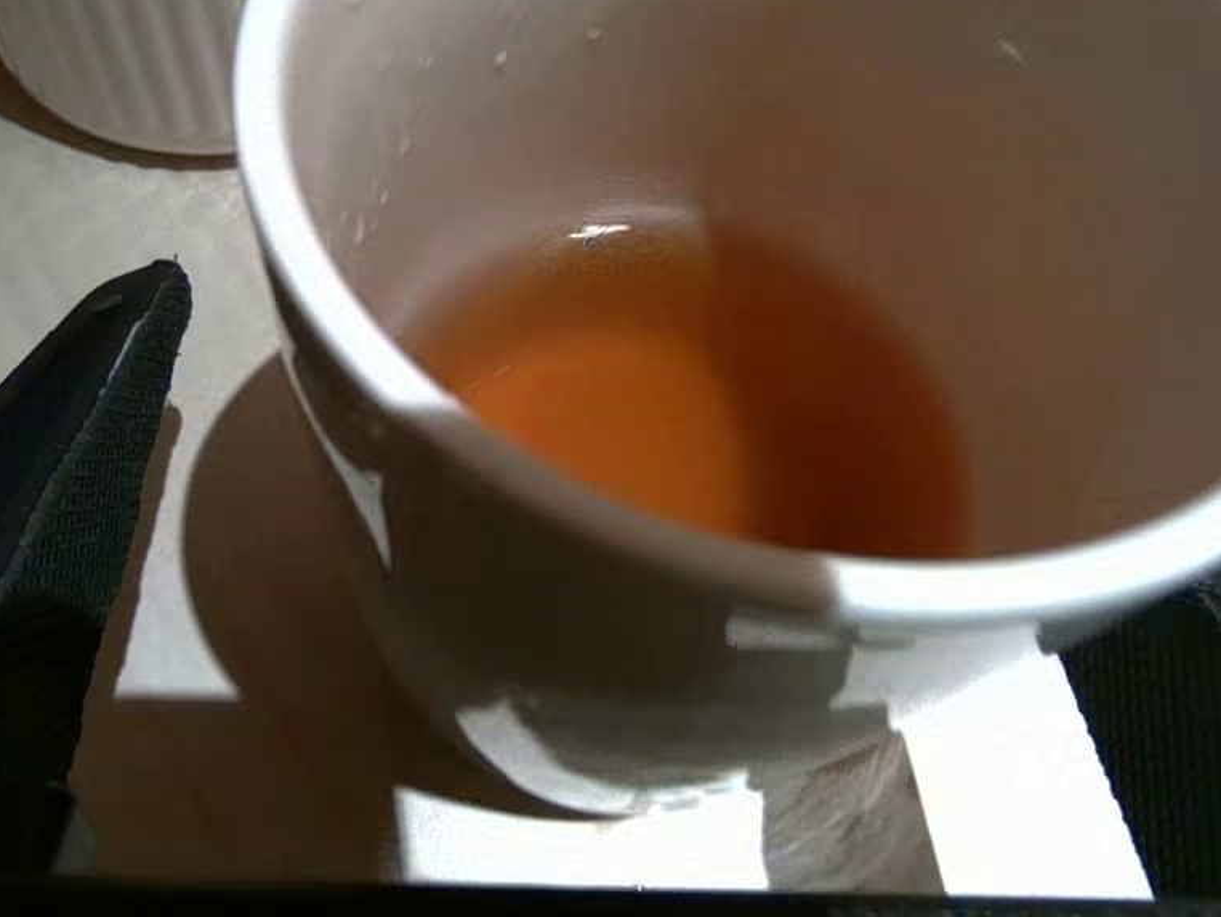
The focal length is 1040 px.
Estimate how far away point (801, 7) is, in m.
0.11
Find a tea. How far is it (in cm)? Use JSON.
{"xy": [654, 350], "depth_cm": 13.8}
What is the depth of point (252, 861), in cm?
13.4
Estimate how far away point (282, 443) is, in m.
0.16
